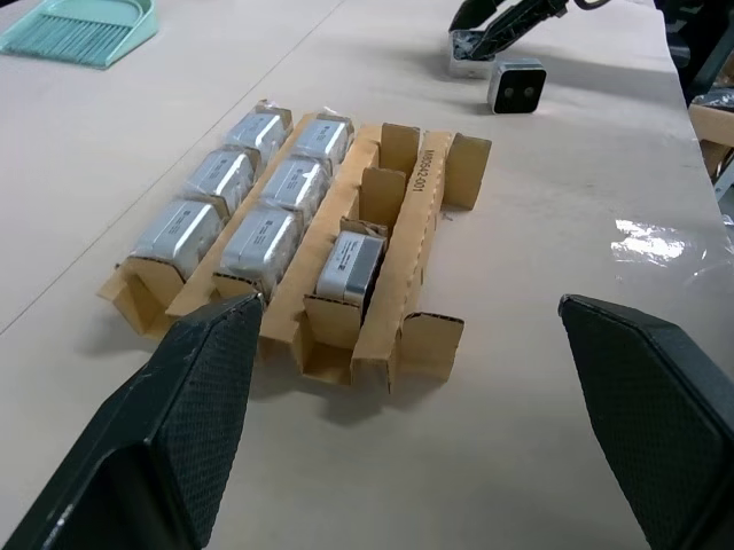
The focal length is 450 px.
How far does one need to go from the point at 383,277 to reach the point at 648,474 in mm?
153

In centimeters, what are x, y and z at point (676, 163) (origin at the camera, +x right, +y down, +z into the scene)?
(23.8, -9.1, 34.6)

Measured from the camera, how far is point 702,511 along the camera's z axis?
0.200 feet

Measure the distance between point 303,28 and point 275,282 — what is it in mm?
428

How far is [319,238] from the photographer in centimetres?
23.3

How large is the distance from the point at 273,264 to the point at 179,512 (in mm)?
151

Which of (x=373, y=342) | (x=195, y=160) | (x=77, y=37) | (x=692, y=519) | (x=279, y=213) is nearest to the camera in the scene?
(x=692, y=519)

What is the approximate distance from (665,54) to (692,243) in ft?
1.008

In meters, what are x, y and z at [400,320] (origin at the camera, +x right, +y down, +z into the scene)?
(0.014, 0.018, 0.198)

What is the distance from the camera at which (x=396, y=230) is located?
238 mm

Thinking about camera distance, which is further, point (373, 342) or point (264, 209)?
point (264, 209)

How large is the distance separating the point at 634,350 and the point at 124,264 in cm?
21.3

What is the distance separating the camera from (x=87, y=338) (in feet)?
0.775

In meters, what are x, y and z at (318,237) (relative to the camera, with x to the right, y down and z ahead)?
(-0.026, -0.022, 0.234)

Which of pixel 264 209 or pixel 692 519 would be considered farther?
pixel 264 209

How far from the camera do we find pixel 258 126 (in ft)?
0.930

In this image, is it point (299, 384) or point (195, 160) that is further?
point (195, 160)

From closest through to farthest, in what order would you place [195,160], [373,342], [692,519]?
1. [692,519]
2. [373,342]
3. [195,160]

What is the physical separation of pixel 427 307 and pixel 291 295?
0.080m

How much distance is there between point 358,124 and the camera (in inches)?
14.81

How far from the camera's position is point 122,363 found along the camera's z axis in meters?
0.226

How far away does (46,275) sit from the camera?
26.4 cm

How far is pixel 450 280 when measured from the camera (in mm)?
264
